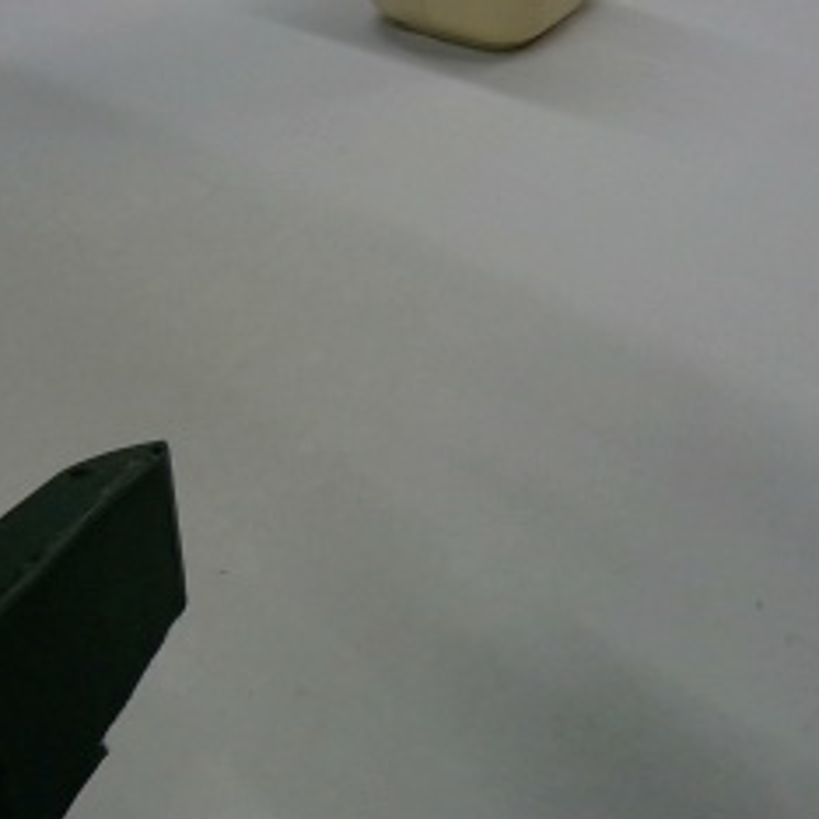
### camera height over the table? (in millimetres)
around 132 mm

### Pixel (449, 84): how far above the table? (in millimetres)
around 0 mm

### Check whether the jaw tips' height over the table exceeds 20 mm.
yes

